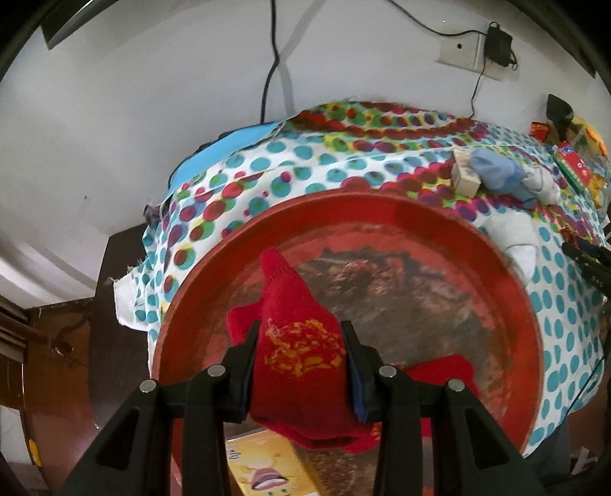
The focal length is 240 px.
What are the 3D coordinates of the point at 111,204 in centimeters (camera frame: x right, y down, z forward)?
(-43.6, -13.4, 39.3)

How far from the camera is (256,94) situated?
27.6cm

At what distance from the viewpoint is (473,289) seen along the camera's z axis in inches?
6.99

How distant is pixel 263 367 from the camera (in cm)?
8.0

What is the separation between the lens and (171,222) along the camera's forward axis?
0.805 ft

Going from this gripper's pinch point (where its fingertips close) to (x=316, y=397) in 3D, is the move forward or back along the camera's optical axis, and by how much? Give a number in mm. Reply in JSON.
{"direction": "back", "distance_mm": 57}

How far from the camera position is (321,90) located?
285mm

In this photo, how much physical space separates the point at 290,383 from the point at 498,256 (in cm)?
19.9

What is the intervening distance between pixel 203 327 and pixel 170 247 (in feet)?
0.328

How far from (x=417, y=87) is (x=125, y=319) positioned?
0.667 meters

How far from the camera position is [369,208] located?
0.203 meters

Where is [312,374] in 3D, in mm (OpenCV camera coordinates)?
(4, 41, 78)

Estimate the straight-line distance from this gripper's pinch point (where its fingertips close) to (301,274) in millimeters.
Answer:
78

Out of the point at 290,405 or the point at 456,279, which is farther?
the point at 456,279

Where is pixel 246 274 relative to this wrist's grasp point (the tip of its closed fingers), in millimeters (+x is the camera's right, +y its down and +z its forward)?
(-50, -25, 78)

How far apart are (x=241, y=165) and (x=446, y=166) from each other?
268 mm

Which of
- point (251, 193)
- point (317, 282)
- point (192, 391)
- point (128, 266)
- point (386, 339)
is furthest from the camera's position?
point (128, 266)

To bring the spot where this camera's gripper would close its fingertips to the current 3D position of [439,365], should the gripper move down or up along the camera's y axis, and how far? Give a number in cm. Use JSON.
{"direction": "down", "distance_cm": 3.5}

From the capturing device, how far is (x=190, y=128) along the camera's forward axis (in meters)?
0.304

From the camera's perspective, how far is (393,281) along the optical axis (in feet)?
0.632

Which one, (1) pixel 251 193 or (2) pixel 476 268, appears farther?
(1) pixel 251 193

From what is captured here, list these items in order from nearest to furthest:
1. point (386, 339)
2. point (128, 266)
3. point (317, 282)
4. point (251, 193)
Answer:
1. point (386, 339)
2. point (317, 282)
3. point (251, 193)
4. point (128, 266)

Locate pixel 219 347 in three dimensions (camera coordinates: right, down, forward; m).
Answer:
(-0.070, 0.072, 0.181)

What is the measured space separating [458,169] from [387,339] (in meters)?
0.214

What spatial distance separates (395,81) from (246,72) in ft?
0.750

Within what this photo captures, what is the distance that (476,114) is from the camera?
298 millimetres
